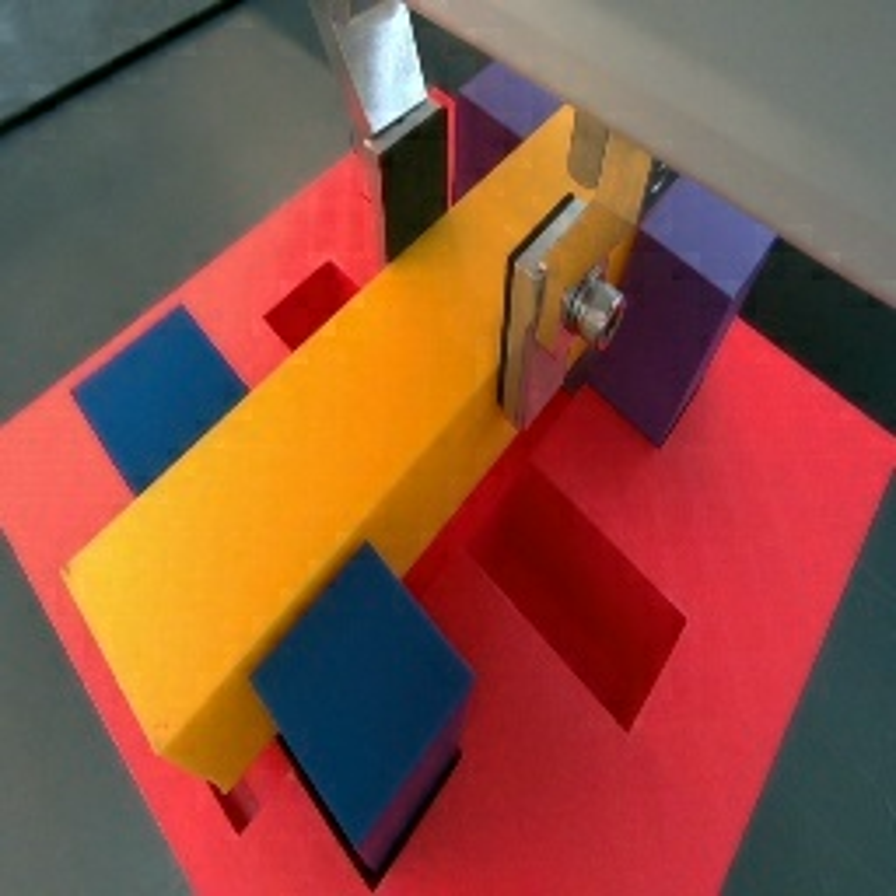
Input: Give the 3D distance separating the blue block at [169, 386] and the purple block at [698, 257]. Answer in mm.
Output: 138 millimeters
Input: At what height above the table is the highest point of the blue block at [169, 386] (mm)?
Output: 108 millimeters
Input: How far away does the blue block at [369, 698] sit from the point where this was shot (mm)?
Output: 100 millimeters
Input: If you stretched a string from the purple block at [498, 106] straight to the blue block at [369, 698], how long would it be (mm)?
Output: 143 millimeters
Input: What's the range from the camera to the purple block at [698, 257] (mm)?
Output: 149 millimeters
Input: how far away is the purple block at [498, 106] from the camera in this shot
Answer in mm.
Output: 175 millimeters
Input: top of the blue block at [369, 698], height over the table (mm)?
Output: 108 millimeters
